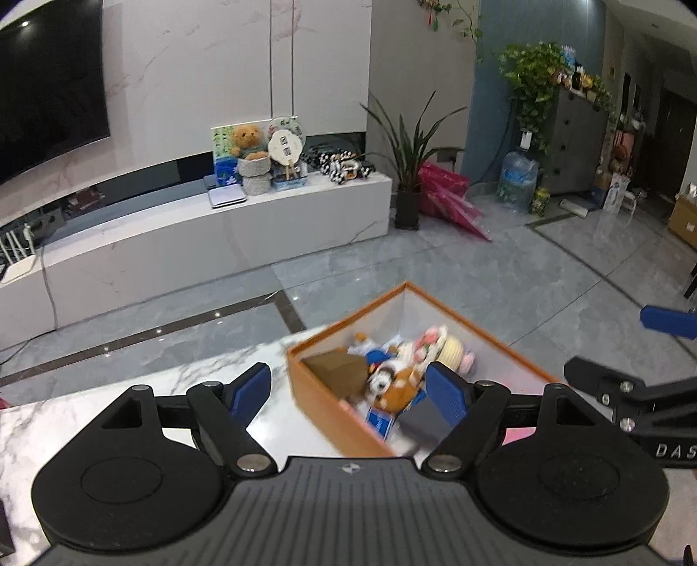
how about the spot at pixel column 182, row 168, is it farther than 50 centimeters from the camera yep
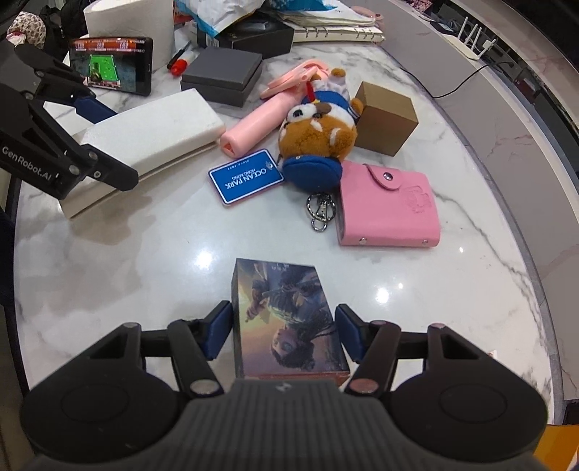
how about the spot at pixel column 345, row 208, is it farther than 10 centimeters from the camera yep
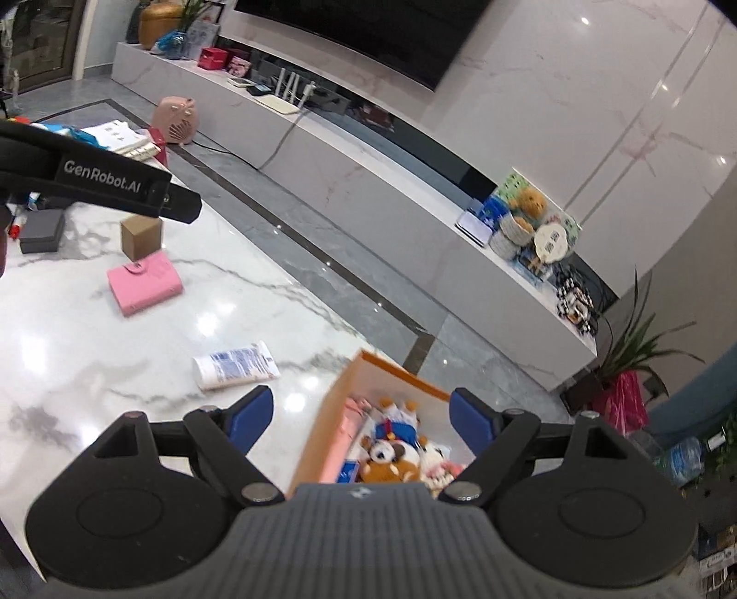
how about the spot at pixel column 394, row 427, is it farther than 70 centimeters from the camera nope
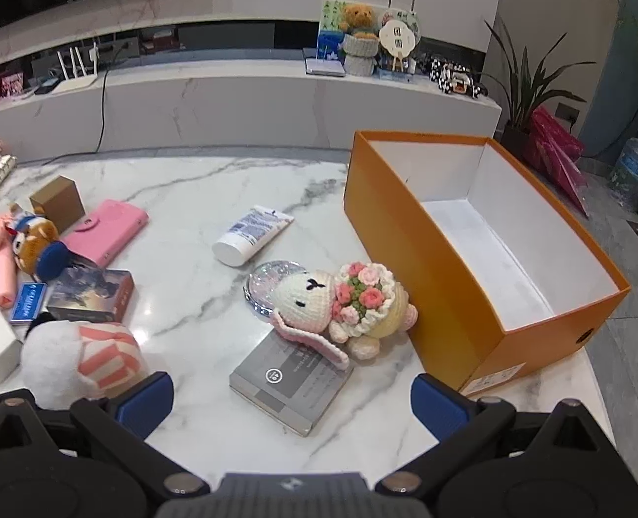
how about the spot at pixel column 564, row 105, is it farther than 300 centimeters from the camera nope
